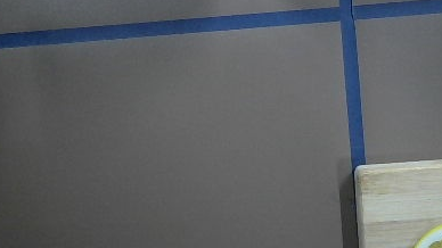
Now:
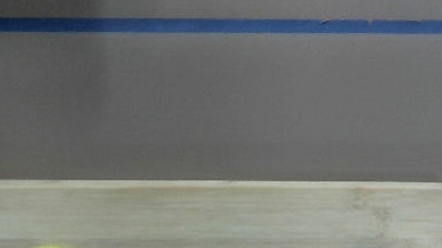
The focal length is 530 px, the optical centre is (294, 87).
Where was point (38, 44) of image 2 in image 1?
[405, 28]
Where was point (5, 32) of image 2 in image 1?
[371, 19]
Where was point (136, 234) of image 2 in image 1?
out of view
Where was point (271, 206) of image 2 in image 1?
out of view
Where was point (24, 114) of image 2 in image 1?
[398, 98]
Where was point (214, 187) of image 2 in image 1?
out of view
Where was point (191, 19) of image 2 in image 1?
out of view
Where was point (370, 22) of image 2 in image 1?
out of view
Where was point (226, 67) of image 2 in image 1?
out of view
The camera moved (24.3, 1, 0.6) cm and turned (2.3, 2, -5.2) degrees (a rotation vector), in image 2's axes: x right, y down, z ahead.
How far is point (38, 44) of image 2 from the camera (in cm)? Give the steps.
Match in image 1: (405, 28)
Lens distortion: small
With the camera's turn undone = (405, 28) rotated by (-2.3, -2, 5.2) degrees = (389, 59)
Parallax in x = 389 − 38 = 351 px
Pixels from centre = 389 − 294 = 95 px
Depth = (focal length × move right − pixels from centre × move ahead) ÷ parallax = (530 × 24.3 − 95 × 0.6) ÷ 351 = (12879 − 57) ÷ 351 = 12822 ÷ 351 = 36.5 cm
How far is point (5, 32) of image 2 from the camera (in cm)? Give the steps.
Match in image 1: (371, 19)
Lens distortion: small
With the camera's turn undone = (371, 19) rotated by (-2.3, -2, 5.2) degrees = (357, 47)
Parallax in x = 357 − 5 = 352 px
Pixels from centre = 357 − 294 = 63 px
Depth = (focal length × move right − pixels from centre × move ahead) ÷ parallax = (530 × 24.3 − 63 × 0.6) ÷ 352 = (12879 − 37.8) ÷ 352 = 12841.2 ÷ 352 = 36.5 cm
